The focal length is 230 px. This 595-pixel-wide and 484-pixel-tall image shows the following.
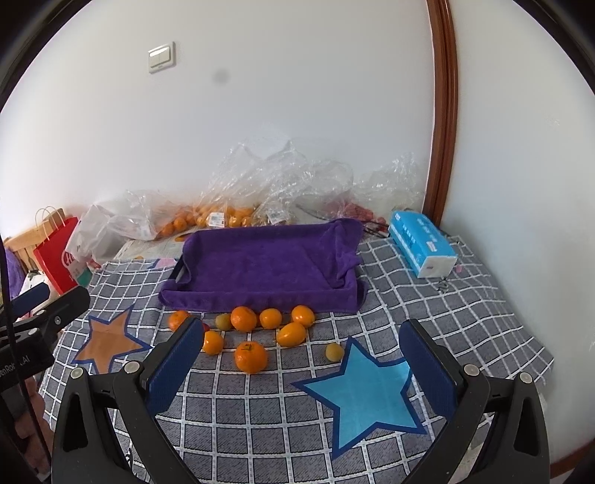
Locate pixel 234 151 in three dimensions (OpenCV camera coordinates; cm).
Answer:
(-15.6, -23.7, 48.2)

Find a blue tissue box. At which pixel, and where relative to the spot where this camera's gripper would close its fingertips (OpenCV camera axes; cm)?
(422,244), offset (21.9, -5.3, 24.8)

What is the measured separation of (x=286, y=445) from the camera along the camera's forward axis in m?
0.187

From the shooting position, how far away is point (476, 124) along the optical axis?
389 millimetres

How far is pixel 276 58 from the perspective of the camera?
1.374ft

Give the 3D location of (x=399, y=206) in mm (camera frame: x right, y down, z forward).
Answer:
(268, -130, 584)

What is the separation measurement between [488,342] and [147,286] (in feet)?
2.083

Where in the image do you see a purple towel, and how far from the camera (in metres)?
[268, 264], 0.442 metres

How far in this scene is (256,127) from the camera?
527 mm

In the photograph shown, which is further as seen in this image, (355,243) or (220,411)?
(355,243)

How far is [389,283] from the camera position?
1.257 ft

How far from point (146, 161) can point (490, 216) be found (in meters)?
0.959

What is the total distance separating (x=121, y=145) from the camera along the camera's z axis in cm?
49.1

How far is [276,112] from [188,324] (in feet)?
1.876

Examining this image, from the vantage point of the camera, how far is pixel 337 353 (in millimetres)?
277

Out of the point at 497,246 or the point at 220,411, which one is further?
the point at 497,246

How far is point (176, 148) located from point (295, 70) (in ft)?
1.275

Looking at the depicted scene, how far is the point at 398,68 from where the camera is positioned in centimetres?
43.2

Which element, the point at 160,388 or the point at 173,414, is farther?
the point at 173,414
